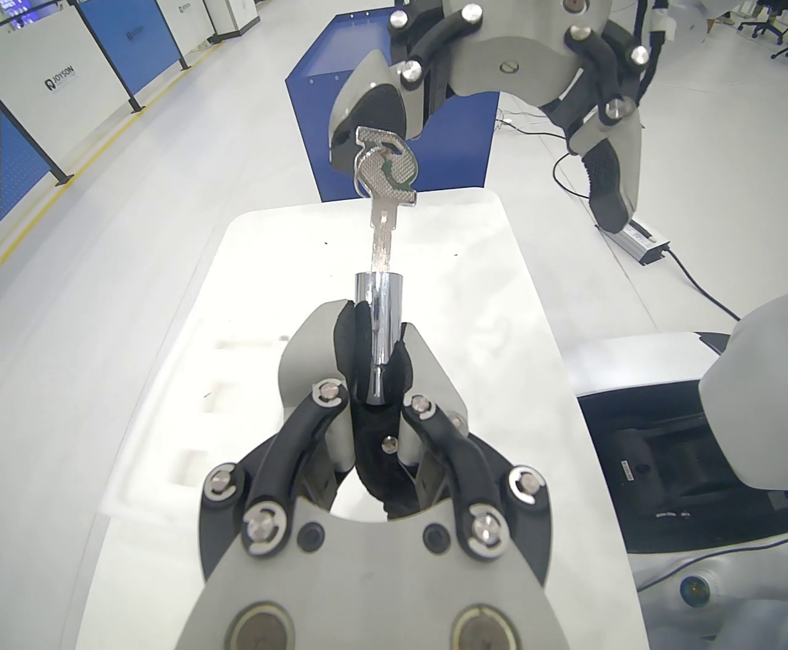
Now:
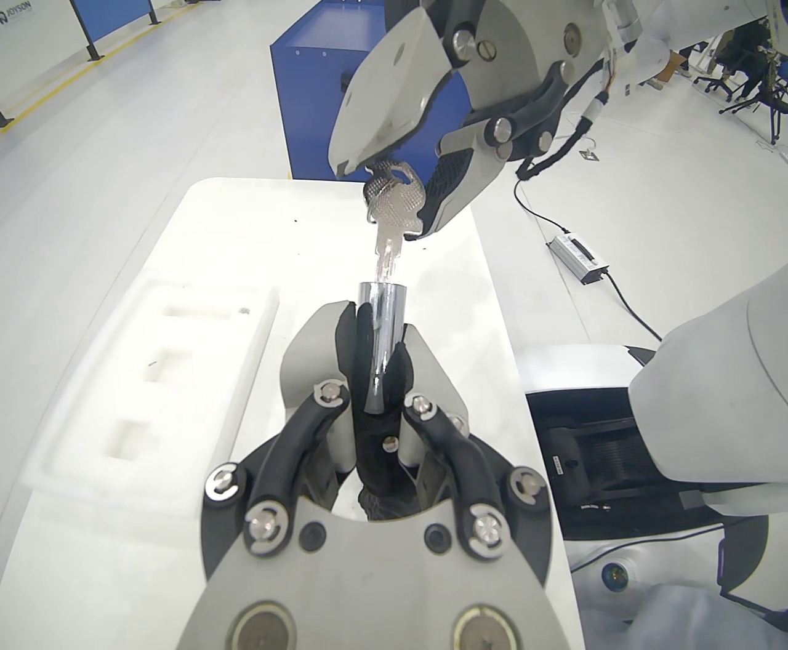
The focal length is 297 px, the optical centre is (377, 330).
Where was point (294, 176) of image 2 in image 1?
[323, 199]
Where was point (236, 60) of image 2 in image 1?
[262, 92]
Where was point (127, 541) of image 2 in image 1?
[193, 562]
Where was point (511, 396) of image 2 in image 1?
[562, 405]
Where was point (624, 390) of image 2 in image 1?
[696, 383]
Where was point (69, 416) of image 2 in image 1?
[139, 448]
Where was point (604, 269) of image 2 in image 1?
[665, 246]
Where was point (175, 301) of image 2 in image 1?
[223, 334]
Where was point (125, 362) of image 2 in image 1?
[184, 395]
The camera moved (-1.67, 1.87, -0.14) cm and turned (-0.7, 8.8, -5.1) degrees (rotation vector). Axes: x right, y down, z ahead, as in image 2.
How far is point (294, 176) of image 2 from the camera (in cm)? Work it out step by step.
In image 1: (323, 199)
Lens distortion: small
Without the rotation = (323, 199) rotated by (0.7, -8.8, 5.1) degrees = (287, 183)
Parallax in x = 287 − 294 = -7 px, too small to triangulate
Estimated depth ≈ 71.8 cm
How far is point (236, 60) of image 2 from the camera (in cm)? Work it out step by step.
In image 1: (262, 92)
Lens distortion: too large to triangulate
Estimated depth ≈ 266.3 cm
